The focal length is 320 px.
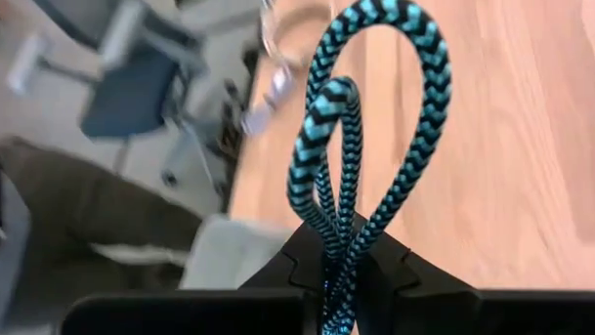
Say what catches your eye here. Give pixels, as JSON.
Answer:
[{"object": "teal-and-black braided cable", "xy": [371, 108]}]

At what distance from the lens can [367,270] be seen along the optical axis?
73 millimetres

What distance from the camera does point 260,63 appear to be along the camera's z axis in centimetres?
54.0

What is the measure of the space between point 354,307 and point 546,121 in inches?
13.04

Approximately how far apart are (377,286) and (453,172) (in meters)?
0.300

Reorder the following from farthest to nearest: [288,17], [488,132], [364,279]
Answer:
[288,17], [488,132], [364,279]

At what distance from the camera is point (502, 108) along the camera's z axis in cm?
33.1

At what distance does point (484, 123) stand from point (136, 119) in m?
1.174

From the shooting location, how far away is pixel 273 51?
1.674 ft

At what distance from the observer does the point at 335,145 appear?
0.405 meters

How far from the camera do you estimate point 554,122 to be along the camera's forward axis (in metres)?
0.303

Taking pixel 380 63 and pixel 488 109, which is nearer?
pixel 488 109

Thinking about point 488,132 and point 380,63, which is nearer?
point 488,132

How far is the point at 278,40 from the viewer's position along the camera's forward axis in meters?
0.544

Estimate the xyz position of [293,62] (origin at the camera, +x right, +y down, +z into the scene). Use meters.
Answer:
(-0.006, -0.162, 0.490)

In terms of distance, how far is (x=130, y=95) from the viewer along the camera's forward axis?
4.109ft

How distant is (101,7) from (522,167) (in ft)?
4.797

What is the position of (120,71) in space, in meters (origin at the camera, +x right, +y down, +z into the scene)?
(-0.765, -0.414, 1.365)
